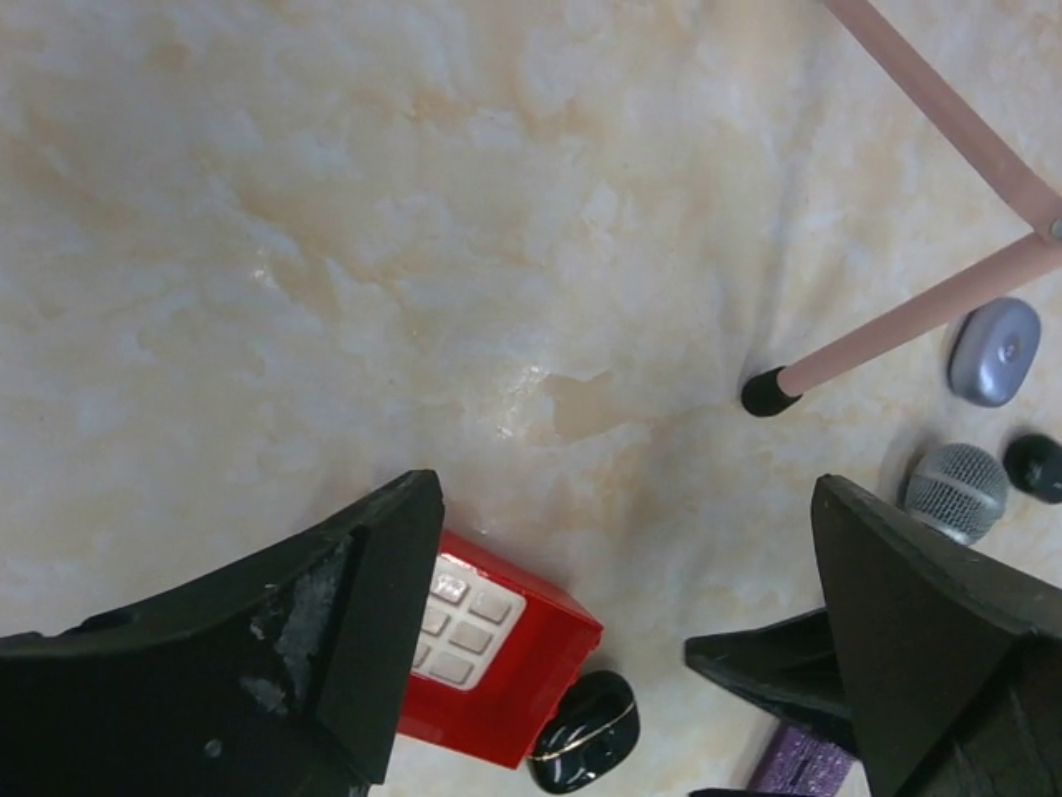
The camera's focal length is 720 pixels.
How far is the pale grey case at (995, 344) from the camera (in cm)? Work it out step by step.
Actual size ≈ 6.2 cm
Edges: (969, 402), (1016, 299)
Size in pixels = √((1016 − 969)² + (402 − 299)²) = 113 px
Distance from the camera = focal length × actual size / size in pixels = 720 × 6.2 / 113 = 39.5 cm
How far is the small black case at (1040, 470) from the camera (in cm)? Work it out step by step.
Actual size ≈ 3.6 cm
Edges: (1029, 493), (1055, 441)
Size in pixels = √((1055 − 1029)² + (493 − 441)²) = 58 px
Distance from the camera = focal length × actual size / size in pixels = 720 × 3.6 / 58 = 44.7 cm
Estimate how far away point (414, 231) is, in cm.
24.7
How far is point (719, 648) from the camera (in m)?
0.262
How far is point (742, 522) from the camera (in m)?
0.353
